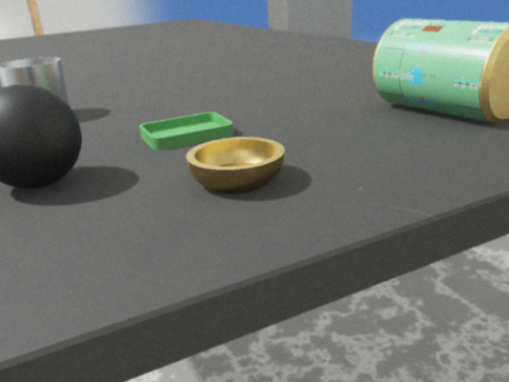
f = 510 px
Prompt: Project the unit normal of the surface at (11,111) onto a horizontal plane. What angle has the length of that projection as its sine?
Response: 49°.

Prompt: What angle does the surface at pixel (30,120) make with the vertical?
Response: 29°.

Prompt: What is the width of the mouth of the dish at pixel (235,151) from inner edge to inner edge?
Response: 52 millimeters.

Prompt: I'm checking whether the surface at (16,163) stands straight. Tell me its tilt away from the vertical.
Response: 13°.

